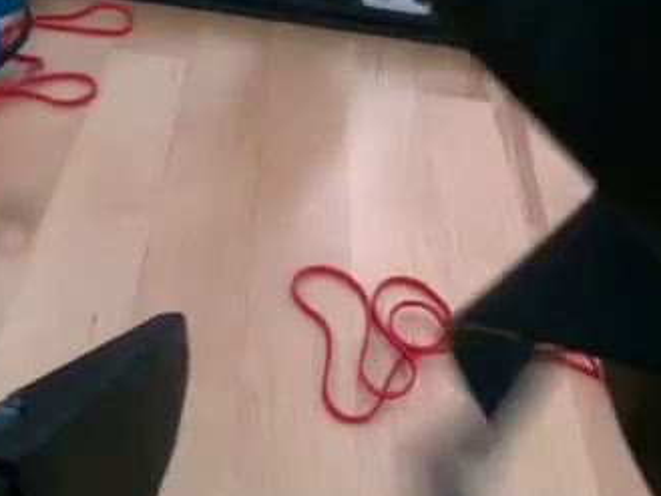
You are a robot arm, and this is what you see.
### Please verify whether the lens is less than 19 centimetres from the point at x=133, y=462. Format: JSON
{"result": true}

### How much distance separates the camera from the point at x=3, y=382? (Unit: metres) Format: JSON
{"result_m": 0.24}

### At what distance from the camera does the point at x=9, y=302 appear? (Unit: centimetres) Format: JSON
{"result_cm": 26}

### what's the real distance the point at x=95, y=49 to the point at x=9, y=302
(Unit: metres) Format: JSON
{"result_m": 0.19}

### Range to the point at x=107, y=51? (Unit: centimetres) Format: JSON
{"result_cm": 38}

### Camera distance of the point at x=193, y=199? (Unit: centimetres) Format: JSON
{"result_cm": 32}

